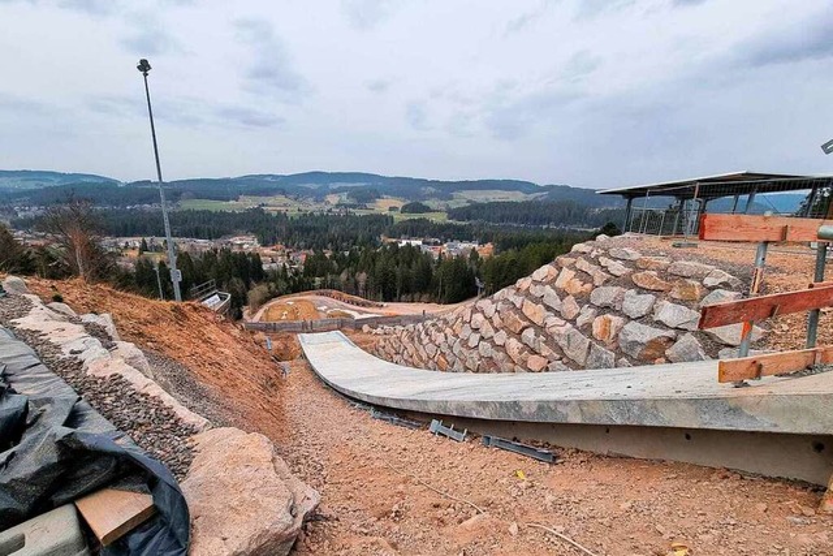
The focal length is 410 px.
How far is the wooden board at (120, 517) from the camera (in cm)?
202.0
